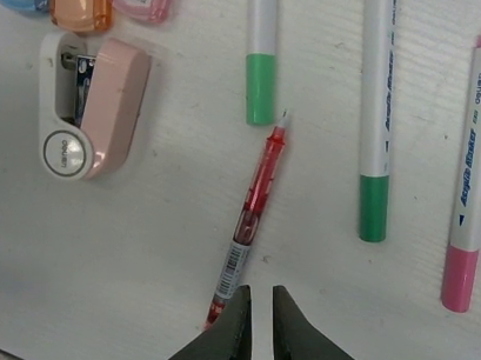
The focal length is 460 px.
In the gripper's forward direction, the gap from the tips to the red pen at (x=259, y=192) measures 70 mm.
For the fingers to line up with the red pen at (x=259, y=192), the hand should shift 2 mm left.
